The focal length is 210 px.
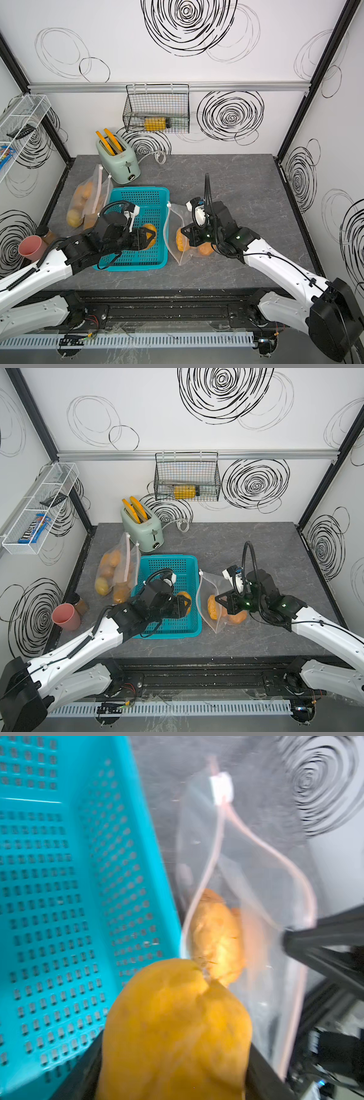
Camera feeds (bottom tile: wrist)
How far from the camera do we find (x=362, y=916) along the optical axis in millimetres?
158

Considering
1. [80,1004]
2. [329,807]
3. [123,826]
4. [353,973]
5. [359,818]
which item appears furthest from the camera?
[329,807]

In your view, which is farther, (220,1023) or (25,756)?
(25,756)

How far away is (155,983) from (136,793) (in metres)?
0.164

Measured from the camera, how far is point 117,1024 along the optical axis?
0.069 m

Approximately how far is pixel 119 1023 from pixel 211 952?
0.142 meters

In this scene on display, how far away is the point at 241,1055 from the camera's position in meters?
0.068

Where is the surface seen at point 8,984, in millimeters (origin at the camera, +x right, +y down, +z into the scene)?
(-158, 56, 184)

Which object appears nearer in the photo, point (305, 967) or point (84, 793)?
point (305, 967)

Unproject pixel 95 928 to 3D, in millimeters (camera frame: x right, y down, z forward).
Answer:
(-98, 11, 236)

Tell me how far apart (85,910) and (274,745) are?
26.66 inches

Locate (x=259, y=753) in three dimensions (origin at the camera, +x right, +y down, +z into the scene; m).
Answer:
(0.189, -0.384, 0.547)

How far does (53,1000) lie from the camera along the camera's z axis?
20.4cm

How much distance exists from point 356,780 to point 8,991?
2.632 feet

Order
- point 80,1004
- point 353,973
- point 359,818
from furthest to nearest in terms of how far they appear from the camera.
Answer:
point 359,818 → point 80,1004 → point 353,973

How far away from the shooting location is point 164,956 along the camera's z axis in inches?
6.90

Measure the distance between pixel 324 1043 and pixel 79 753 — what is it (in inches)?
21.12

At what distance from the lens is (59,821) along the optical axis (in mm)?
236

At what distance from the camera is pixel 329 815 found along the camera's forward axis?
24.32 inches

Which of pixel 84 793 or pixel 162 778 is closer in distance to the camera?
pixel 84 793

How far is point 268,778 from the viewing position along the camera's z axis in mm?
552

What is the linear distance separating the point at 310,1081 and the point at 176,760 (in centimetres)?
58.5

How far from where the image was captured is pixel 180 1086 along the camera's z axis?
0.061 m
